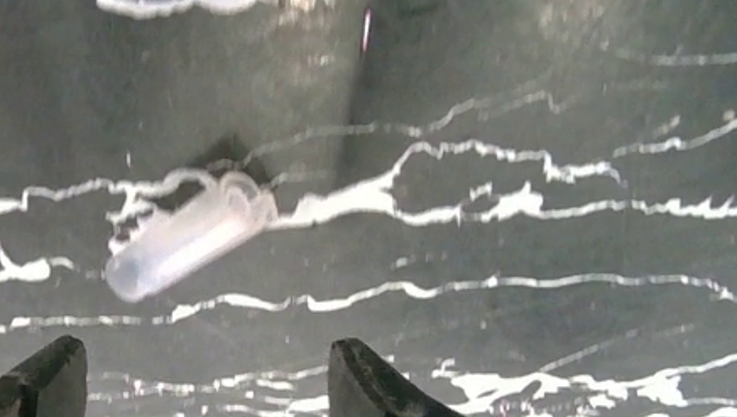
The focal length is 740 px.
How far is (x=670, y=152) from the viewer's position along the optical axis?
0.462ft

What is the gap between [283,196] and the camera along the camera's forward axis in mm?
145

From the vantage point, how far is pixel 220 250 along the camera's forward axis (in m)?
0.150

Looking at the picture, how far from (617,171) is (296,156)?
0.193 feet

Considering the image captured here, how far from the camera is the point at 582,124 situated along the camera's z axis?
13.3 centimetres

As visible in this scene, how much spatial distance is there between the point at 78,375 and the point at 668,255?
0.411ft

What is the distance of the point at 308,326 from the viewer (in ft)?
0.617

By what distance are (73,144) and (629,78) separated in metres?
0.094

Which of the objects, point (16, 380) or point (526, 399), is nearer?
point (16, 380)

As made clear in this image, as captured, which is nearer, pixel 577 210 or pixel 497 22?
pixel 497 22

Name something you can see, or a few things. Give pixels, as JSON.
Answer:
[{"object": "clear cap", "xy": [190, 235]}]

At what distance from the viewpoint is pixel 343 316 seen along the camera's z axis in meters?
0.184

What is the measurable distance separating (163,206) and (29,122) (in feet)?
0.105

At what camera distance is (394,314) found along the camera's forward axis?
0.184 meters

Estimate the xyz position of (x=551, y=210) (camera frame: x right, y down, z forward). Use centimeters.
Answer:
(3.5, 0.1, 15.3)

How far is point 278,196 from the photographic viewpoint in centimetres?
14.5

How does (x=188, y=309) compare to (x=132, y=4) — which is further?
(x=188, y=309)

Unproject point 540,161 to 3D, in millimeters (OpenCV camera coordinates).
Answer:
(30, -8, 141)
